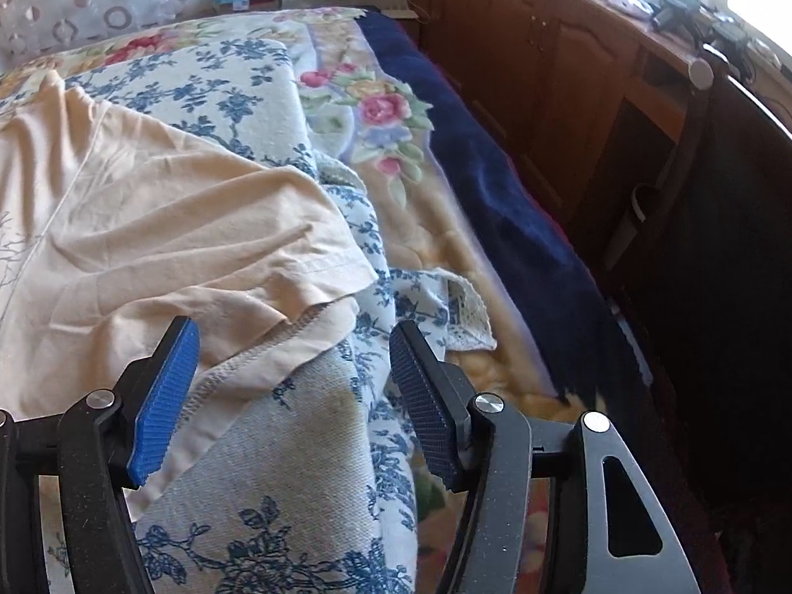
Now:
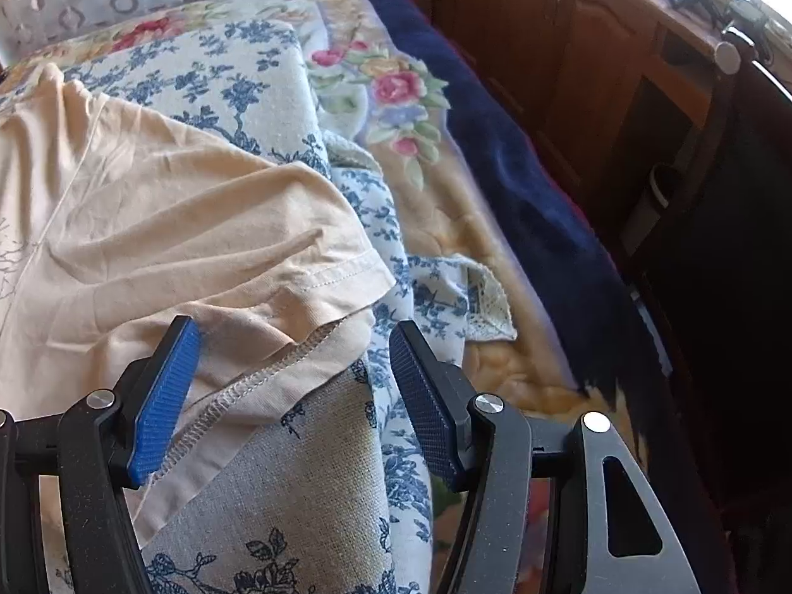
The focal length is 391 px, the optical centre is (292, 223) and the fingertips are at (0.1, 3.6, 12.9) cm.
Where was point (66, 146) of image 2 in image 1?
[69, 148]
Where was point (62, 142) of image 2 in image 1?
[64, 144]
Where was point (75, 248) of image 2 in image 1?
[78, 239]
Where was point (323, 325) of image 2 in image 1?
[313, 306]
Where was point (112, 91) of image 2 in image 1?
[112, 99]
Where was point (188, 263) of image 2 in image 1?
[187, 253]
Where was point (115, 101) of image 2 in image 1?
[117, 108]
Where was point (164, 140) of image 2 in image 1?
[164, 145]
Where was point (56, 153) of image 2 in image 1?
[59, 154]
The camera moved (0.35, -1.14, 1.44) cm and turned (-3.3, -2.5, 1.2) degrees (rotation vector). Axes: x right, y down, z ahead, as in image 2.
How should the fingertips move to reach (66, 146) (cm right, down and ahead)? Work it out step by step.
In image 1: (69, 148)
Lens distortion: noticeable, but triangulation still works here
Corrected for the turn = (69, 148) rotated by (3.3, 2.5, -1.2) degrees = (87, 131)
Disparity in x = 87 - 66 = 21 px
Pixels from centre = 87 - 292 = -205 px
Depth = (focal length × move right - pixels from centre × move ahead) / disparity = (391 × 0.35 - (-205) × 1.44) / 21 = (136.85 - (-295.2)) / 21 = 432.05 / 21 = 20.6 cm
Right of the camera ≈ -13.7 cm
Down from the camera ≈ -4.7 cm
Offset = (right, down, depth) - fingertips = (-13.7, -4.7, 20.6) - (0.1, 3.6, 12.9) = (-13.8, -8.3, 7.7) cm
If I closed now, would that point be between the fingertips? no
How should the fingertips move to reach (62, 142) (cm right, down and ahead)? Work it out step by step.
In image 1: (64, 144)
Lens distortion: noticeable, but triangulation still works here
Corrected for the turn = (64, 144) rotated by (3.3, 2.5, -1.2) degrees = (82, 127)
Disparity in x = 82 - 62 = 20 px
Pixels from centre = 82 - 292 = -210 px
Depth = (focal length × move right - pixels from centre × move ahead) / disparity = (391 × 0.35 - (-210) × 1.44) / 20 = (136.85 - (-302.4)) / 20 = 439.25 / 20 = 22.0 cm
Right of the camera ≈ -15.1 cm
Down from the camera ≈ -5.3 cm
Offset = (right, down, depth) - fingertips = (-15.1, -5.3, 22.0) - (0.1, 3.6, 12.9) = (-15.2, -8.9, 9.1) cm
If I closed now, would that point be between the fingertips? no
